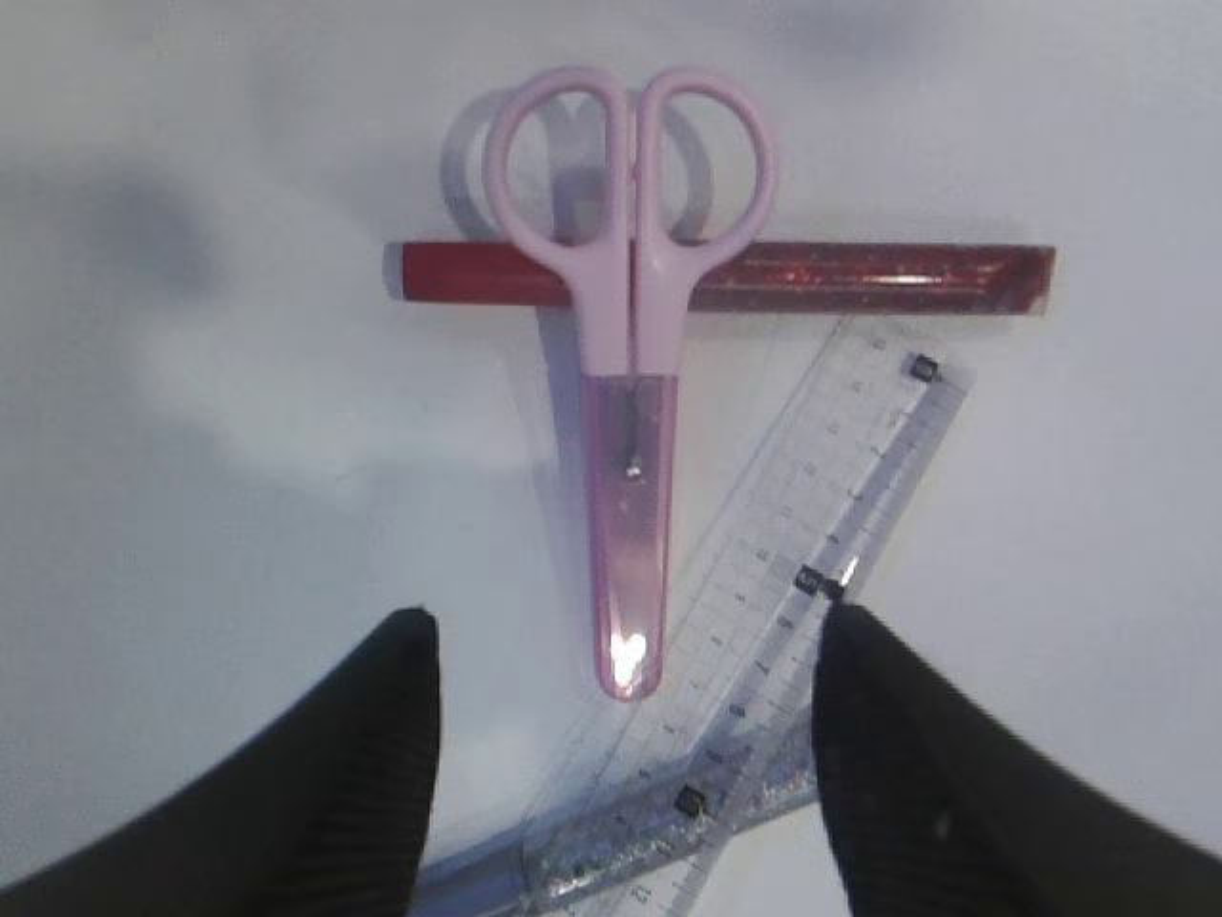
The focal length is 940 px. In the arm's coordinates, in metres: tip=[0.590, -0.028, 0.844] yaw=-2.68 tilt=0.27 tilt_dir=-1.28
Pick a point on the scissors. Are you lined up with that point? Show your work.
Scissors: pixel (631, 287)
Going straight down, the gripper lands at: (609, 549)
Error right in the picture ≈ 0.003 m
Error up in the picture ≈ 0.052 m
Picture right, in the arm's axes = (cos(yaw), sin(yaw)) = (cos(-2.68), sin(-2.68)) = (-0.895, -0.445)
Picture up, in the arm's axes = (-sin(yaw), cos(yaw)) = (0.445, -0.895)
Move = error right · picture right + error up · picture up = 0.003 · (-0.895, -0.445) + 0.052 · (0.445, -0.895) = (0.020, -0.048) m
Goal = tip + move = (0.590, -0.028) + (0.020, -0.048) = (0.610, -0.076) m
Distance to move = √(0.020² + (-0.048)²) = 0.052 m
Lined up (within 0.02 m)? 0.052 ≥ 0.02, so no
